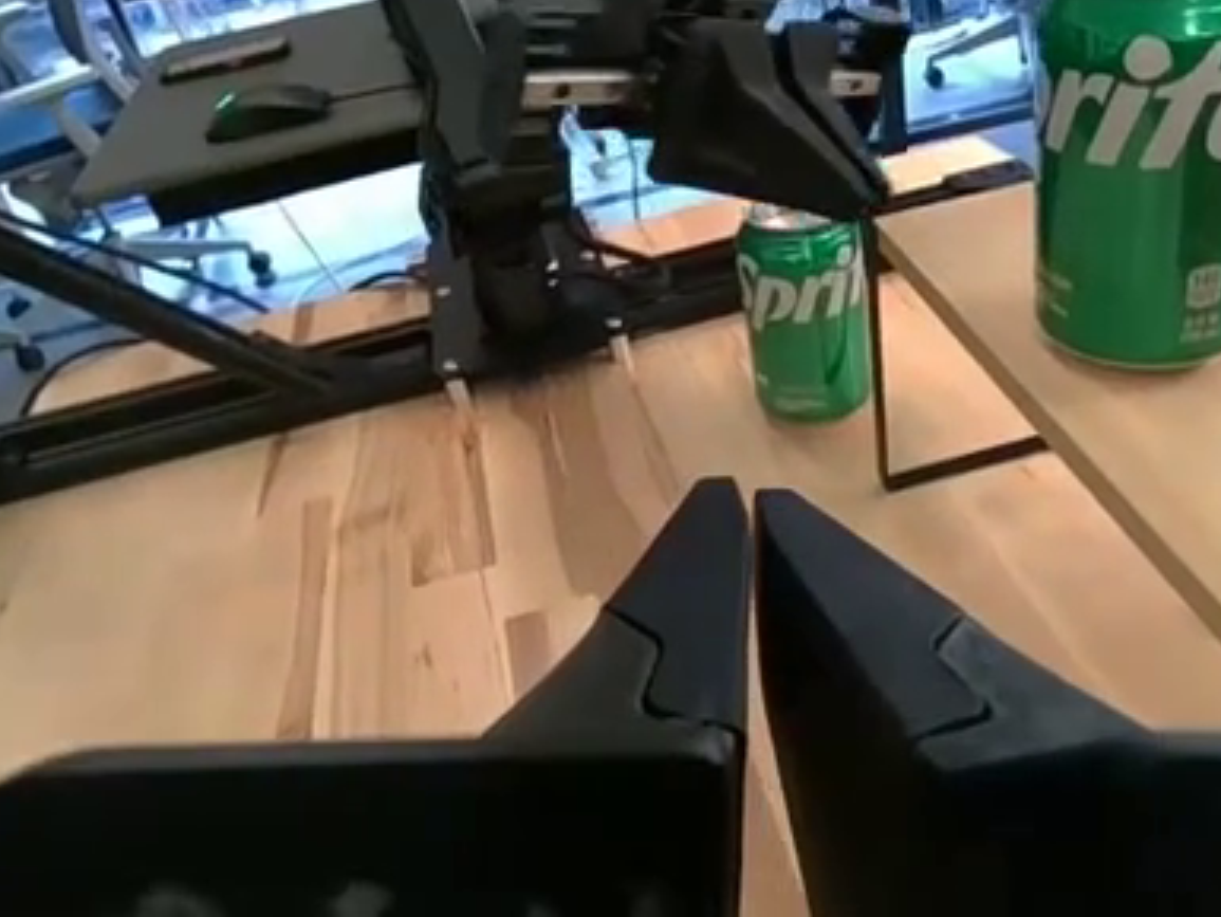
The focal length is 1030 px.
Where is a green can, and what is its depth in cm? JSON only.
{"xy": [797, 249], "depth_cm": 50.9}
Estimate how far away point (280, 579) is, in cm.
53.3
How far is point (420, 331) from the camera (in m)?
0.71
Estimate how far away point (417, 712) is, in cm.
44.2
